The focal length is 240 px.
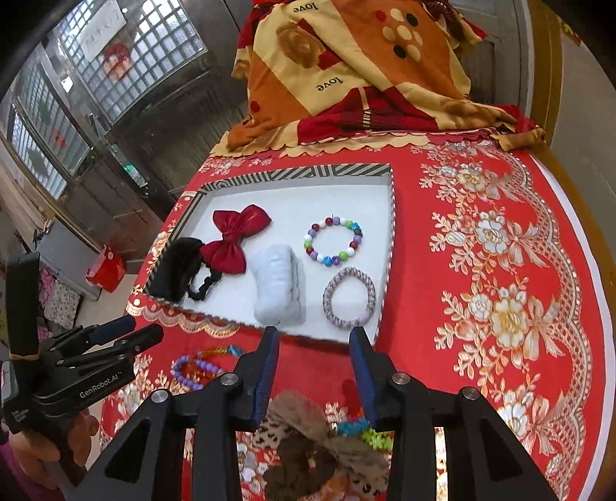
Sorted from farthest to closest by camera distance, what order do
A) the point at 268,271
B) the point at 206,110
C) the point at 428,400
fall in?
1. the point at 206,110
2. the point at 268,271
3. the point at 428,400

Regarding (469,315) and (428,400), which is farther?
(469,315)

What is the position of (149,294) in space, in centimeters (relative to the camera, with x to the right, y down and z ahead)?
(-23.4, 3.0, 28.7)

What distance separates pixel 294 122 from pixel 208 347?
444mm

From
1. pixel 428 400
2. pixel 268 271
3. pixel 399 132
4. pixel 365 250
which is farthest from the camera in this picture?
pixel 399 132

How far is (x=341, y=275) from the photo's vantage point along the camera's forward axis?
0.244 meters

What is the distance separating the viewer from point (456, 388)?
164mm

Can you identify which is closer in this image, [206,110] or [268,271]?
[268,271]

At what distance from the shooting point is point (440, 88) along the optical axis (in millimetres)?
322

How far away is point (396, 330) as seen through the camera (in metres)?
0.210

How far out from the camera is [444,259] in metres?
0.229

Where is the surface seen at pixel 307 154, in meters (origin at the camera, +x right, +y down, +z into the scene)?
(-0.005, -0.217, 0.394)

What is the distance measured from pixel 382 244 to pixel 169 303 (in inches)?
10.53

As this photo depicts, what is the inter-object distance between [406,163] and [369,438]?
1.188 ft

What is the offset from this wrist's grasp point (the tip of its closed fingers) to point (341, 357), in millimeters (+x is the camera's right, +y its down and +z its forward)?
(28, 42, 83)

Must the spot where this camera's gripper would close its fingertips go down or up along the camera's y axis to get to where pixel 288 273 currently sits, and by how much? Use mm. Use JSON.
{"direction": "up", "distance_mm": 36}

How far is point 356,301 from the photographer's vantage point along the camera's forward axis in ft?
0.758

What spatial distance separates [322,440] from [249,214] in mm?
286

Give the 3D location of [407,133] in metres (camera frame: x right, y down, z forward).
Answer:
(0.178, -0.257, 0.357)

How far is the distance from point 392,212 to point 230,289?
8.32 inches

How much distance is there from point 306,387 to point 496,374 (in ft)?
0.602

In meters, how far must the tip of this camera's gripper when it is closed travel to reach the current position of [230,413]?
0.070

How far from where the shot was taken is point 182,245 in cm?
31.8

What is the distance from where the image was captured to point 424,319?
206mm

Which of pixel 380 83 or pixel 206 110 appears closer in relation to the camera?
pixel 380 83

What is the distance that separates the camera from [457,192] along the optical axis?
0.879 ft

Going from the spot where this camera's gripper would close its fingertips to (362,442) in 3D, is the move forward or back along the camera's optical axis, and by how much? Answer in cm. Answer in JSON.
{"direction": "forward", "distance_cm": 2.4}
